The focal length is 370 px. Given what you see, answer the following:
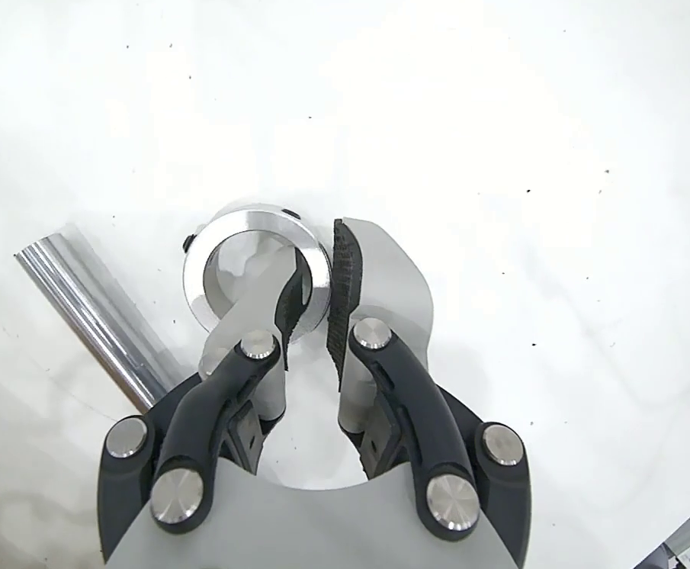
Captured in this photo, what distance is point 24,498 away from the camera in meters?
0.155

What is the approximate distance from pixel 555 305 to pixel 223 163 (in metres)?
0.135

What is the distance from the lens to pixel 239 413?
0.248 feet

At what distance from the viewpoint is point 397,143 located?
119mm

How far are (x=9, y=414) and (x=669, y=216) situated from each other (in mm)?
272

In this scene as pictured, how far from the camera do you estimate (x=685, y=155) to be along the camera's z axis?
0.426ft

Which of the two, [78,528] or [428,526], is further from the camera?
[78,528]

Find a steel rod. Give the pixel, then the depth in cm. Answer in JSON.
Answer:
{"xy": [89, 323], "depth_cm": 11.8}

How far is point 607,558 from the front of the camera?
197 mm

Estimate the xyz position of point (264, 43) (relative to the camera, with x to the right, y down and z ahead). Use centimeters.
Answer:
(-2.6, -7.5, 10.6)

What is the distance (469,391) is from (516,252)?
0.196 feet

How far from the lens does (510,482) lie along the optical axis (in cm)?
6.9

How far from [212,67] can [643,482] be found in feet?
0.855

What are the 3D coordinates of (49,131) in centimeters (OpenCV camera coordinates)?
(-9.7, -4.9, 10.8)

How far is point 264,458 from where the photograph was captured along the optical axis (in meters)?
0.156

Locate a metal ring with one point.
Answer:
[242,239]

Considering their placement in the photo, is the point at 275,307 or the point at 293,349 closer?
the point at 275,307

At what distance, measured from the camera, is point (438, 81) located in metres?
0.114

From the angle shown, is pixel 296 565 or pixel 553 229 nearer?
pixel 296 565
